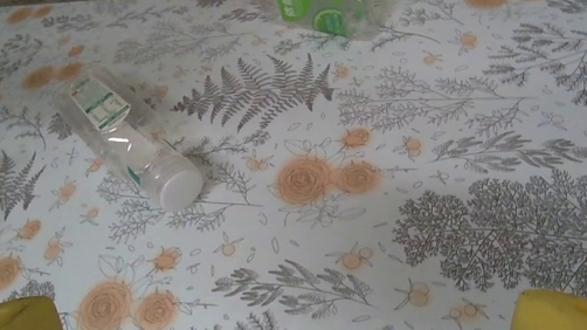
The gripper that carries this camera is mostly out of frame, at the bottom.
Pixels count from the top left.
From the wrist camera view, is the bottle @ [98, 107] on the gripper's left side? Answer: yes
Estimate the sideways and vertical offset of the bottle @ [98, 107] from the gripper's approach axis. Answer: left: 0.149 meters and down: 0.062 meters
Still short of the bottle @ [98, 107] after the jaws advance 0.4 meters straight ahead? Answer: no
